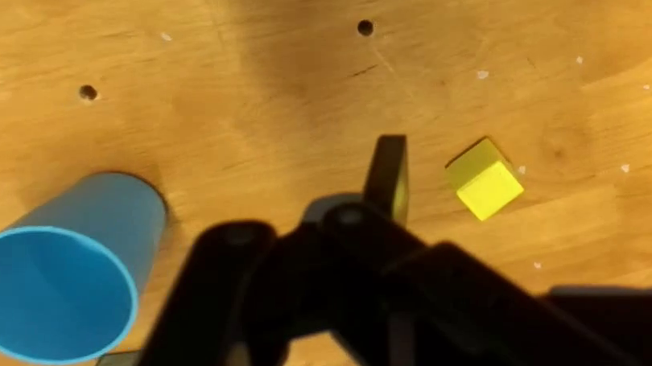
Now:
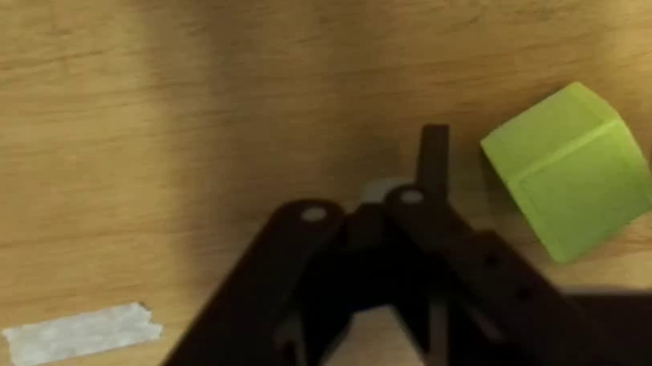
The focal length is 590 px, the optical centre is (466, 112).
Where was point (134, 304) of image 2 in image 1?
hidden
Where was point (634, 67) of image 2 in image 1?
[513, 128]
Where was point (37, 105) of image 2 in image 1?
[255, 177]
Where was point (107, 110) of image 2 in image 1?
[284, 175]
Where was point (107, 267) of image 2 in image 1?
hidden
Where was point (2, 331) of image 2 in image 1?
hidden
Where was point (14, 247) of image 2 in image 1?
hidden
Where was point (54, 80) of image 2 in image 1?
[261, 166]
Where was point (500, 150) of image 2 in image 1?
[454, 175]
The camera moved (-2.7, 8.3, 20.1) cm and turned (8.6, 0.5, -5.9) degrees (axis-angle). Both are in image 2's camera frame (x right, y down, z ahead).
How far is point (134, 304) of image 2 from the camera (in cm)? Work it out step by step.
In image 1: hidden, so can't triangulate
Depth ≈ 17.0 cm
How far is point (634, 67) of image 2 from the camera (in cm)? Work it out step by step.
In image 1: (513, 128)
Lens distortion: small
Without the rotation = (513, 128) rotated by (-8.6, -0.5, 5.9) degrees = (502, 222)
Parallax in y = 222 - 67 = 155 px
Pixels from centre = 222 - 112 = 110 px
Depth = (focal length · move down - pixels from centre · move ahead) / parallax = (590 · 8.3 - 110 · 20.1) / 155 = (4897 - 2211) / 155 = 2686 / 155 = 17.3 cm
